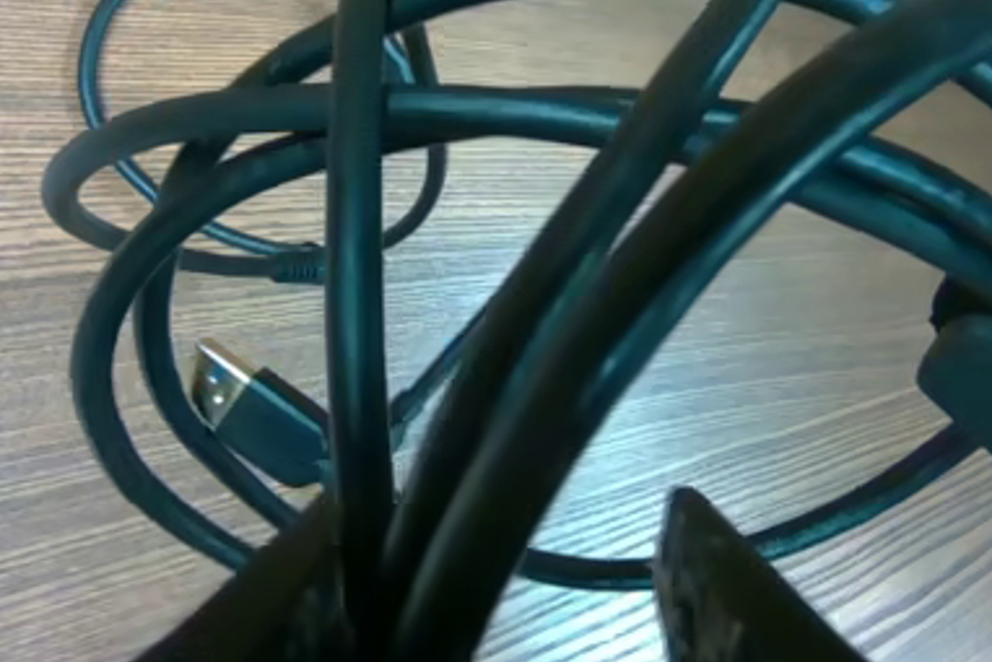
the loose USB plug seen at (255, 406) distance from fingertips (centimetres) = 8
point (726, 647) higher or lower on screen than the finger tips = lower
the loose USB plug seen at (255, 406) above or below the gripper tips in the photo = above
